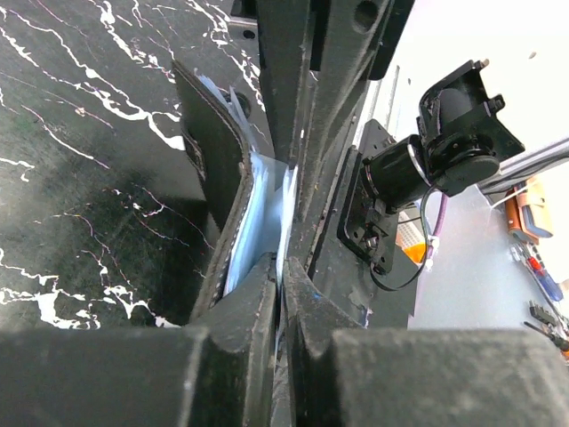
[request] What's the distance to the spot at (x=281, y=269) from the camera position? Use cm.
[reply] 11.9 centimetres
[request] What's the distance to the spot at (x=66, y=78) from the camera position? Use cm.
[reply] 23.3 centimetres
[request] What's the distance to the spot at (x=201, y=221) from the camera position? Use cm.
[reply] 25.7 centimetres
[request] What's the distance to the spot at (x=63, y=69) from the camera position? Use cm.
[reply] 23.4 centimetres
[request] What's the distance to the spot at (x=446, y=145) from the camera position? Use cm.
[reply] 32.9 centimetres
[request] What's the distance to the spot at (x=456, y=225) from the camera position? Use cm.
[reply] 53.2 centimetres
